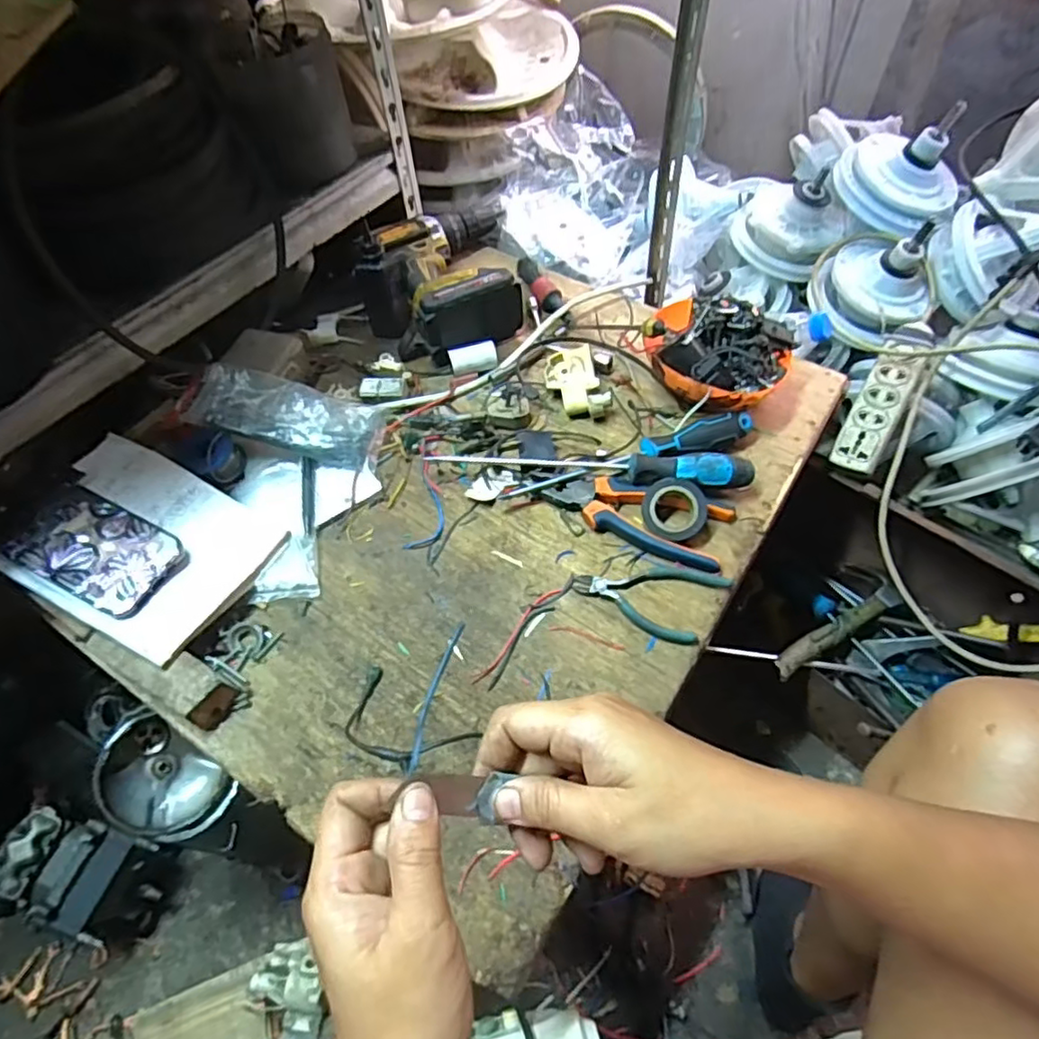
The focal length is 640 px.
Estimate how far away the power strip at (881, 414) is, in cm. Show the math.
Opposite edges: (903, 357), (848, 471)
Physical size across the line of sight ≈ 13.6 cm
Apparent size = √((903 − 848)² + (471 − 357)²) = 127 px
Depth = focal length × physical size ÷ apparent size = 640 × 13.6 ÷ 127 = 68.5 cm
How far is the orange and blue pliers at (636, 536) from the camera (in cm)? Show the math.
Opposite edges: (540, 491), (720, 571)
Physical size across the line of sight ≈ 18.3 cm
Apparent size = √((720 − 540)² + (571 − 491)²) = 197 px
Depth = focal length × physical size ÷ apparent size = 640 × 18.3 ÷ 197 = 59.5 cm
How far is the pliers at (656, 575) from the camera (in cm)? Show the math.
Opposite edges: (572, 587), (731, 582)
Physical size across the line of sight ≈ 13.8 cm
Apparent size = √((731 − 572)² + (587 − 582)²) = 159 px
Depth = focal length × physical size ÷ apparent size = 640 × 13.8 ÷ 159 = 55.5 cm
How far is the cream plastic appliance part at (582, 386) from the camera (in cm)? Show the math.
Opposite edges: (560, 348), (594, 419)
Physical size across the line of sight ≈ 8.3 cm
Apparent size = √((594 − 560)² + (419 − 348)²) = 79 px
Depth = focal length × physical size ÷ apparent size = 640 × 8.3 ÷ 79 = 67.2 cm
